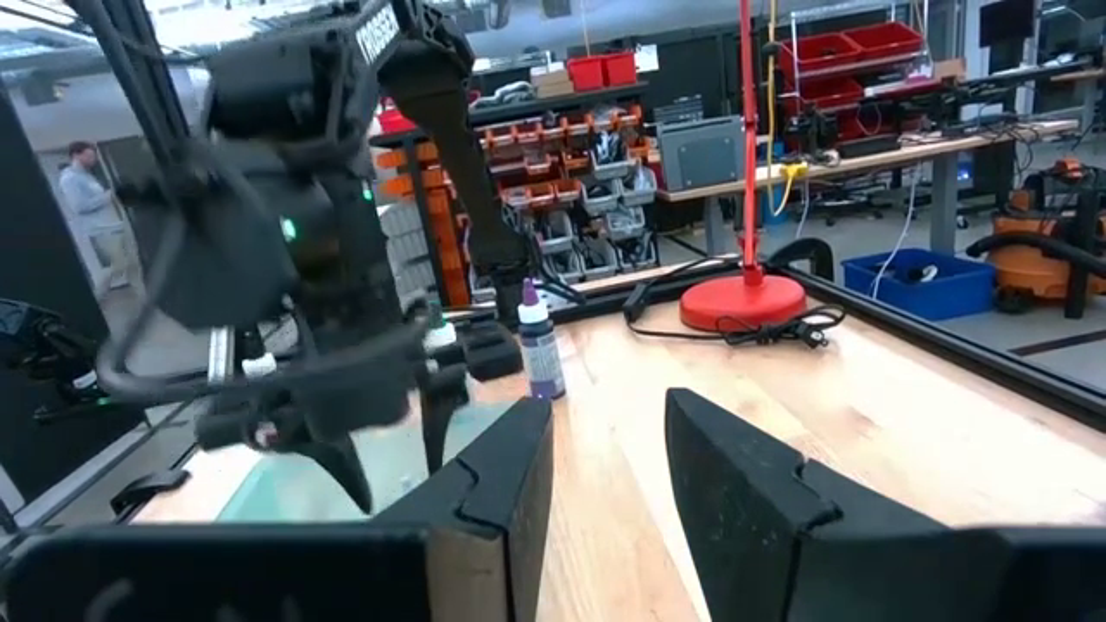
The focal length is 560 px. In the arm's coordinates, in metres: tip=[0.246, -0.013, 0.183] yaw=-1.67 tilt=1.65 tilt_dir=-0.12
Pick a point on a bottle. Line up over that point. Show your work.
Bottle: pixel (536, 325)
Going straight down, the gripper lands: below the image
Error right in the image ~ -0.046 m
Error up in the image ~ 0.394 m
Image right, in the arm's axes = (cos(yaw), sin(yaw)) = (cos(-1.67), sin(-1.67)) = (-0.099, -0.995)
Image up, in the arm's axes = (-sin(yaw), cos(yaw)) = (0.995, -0.099)
Move = error right * image right + error up * image up = -0.046 * (-0.099, -0.995) + 0.394 * (0.995, -0.099) = (0.397, 0.007) m
New position = tip + move = (0.246, -0.013) + (0.397, 0.007) = (0.643, -0.006) m
Distance to move = sqrt(0.397**2 + 0.007**2) = 0.397 m
Lined up to begin with (within 0.02 m)? 0.397 >= 0.02, so no
